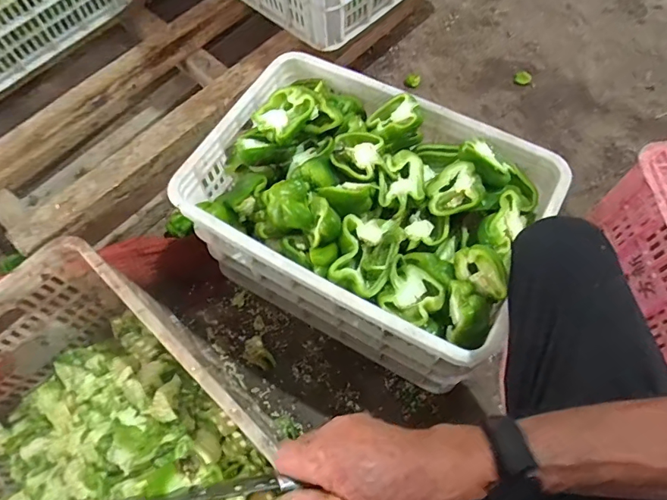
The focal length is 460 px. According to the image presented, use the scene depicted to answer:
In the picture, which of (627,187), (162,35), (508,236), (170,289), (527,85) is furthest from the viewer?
(527,85)

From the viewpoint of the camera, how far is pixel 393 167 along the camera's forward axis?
69.4cm

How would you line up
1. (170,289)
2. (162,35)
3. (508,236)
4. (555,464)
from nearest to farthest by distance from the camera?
(555,464) → (508,236) → (170,289) → (162,35)

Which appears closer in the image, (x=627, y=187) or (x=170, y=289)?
(x=627, y=187)

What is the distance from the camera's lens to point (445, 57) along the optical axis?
3.752 ft

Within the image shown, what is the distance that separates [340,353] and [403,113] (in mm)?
429

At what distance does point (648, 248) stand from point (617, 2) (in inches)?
36.46

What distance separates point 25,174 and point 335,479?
2.966 feet

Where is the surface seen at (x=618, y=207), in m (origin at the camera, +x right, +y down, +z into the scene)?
(0.475, -0.070, 0.765)

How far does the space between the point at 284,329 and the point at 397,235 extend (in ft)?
1.050

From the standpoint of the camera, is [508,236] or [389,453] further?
[508,236]

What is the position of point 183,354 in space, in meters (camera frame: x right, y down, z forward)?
(-0.184, 0.128, 0.576)

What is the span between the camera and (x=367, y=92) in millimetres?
775

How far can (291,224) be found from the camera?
65.0cm

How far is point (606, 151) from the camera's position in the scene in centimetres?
103.9

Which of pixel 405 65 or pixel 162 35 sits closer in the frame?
pixel 162 35

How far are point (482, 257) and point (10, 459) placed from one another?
76.6cm

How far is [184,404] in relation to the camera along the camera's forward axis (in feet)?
2.208

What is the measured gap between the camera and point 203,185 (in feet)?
2.476

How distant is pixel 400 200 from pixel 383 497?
0.422m

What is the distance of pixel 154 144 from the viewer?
881mm

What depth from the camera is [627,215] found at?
73.8 cm

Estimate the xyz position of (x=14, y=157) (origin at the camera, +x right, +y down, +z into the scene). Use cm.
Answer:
(-61.3, -17.7, 90.7)
